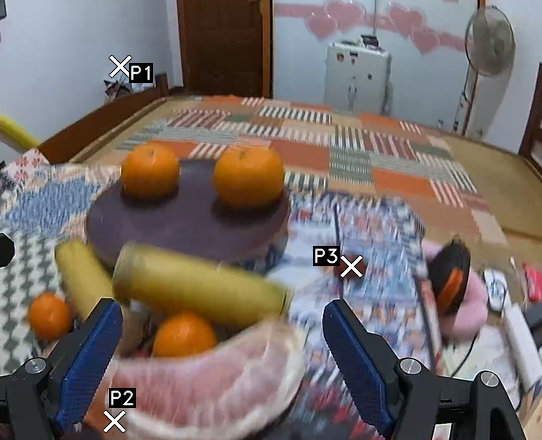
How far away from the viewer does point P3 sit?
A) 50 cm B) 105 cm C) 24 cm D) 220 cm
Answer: C)
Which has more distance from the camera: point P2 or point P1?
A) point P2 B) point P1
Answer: B)
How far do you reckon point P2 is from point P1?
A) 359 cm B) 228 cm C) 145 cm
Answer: B)
